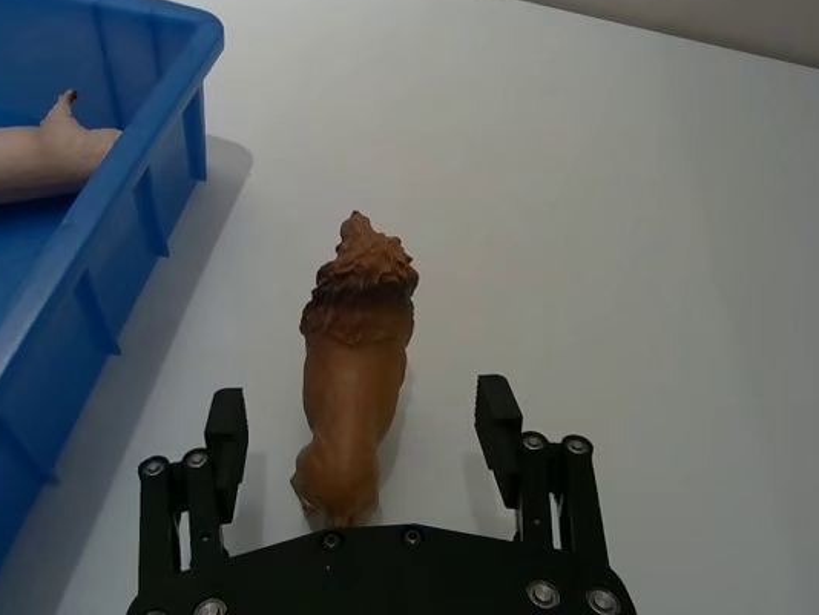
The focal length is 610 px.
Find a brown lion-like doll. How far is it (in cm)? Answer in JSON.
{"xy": [358, 316], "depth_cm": 16.9}
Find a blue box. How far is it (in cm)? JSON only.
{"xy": [62, 269], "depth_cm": 15.9}
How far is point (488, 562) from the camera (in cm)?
10.6
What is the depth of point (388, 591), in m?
0.101
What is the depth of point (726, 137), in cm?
35.2
